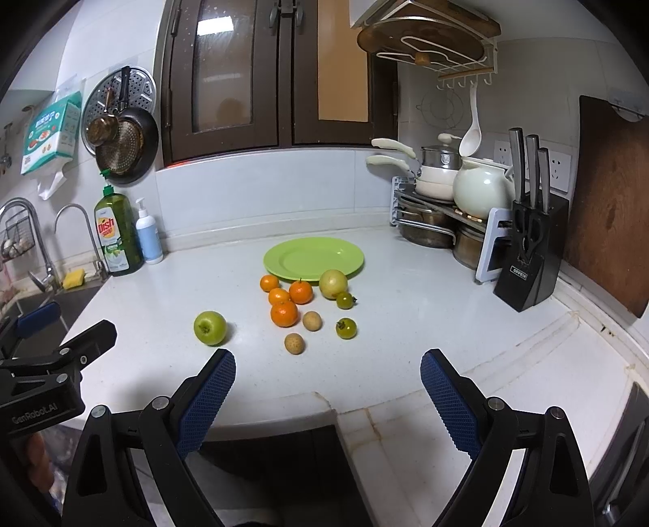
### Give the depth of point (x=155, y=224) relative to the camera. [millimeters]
543 millimeters

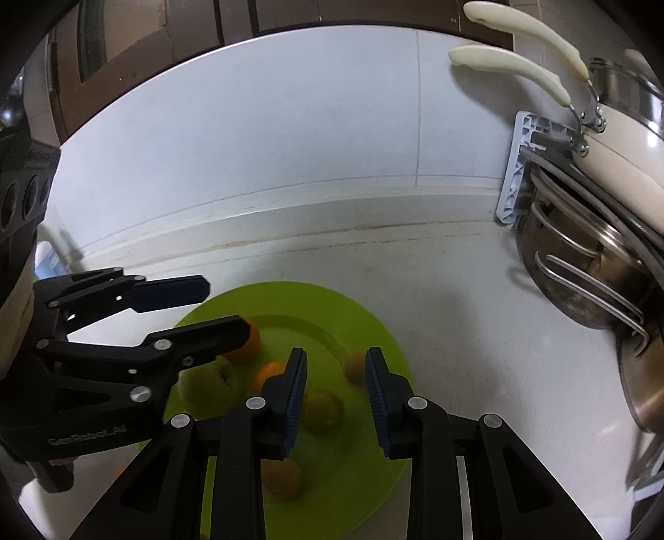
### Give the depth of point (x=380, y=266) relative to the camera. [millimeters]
267 millimeters

